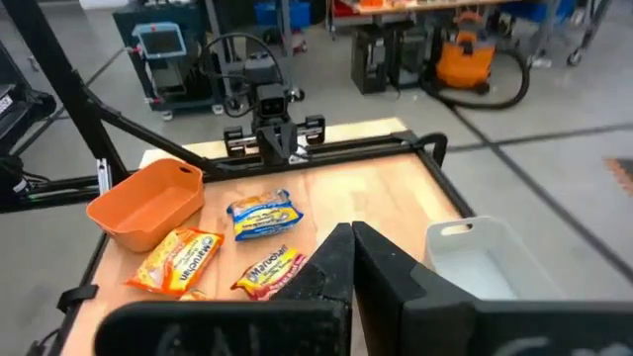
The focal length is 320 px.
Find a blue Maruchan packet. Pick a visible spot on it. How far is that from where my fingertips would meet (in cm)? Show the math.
Where the fingertips would meet: at (348, 234), depth ≈ 10.9 cm
Blue Maruchan packet: at (264, 214), depth ≈ 63.9 cm
Ahead = object depth − fingertip depth = 63.9 − 10.9 = 53.0 cm
Right of the fingertips ≈ -11.6 cm
Down from the fingertips ≈ 5.0 cm
Total distance = √(ahead² + right² + down²) = √(53.0² + (-11.6)² + 5.0²) = 54.5 cm
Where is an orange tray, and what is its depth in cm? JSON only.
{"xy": [156, 198], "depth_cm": 72.2}
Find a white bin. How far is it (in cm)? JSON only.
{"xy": [478, 256], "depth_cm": 57.4}
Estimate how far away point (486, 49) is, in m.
2.694
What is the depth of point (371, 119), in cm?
261.0
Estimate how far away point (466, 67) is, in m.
2.773
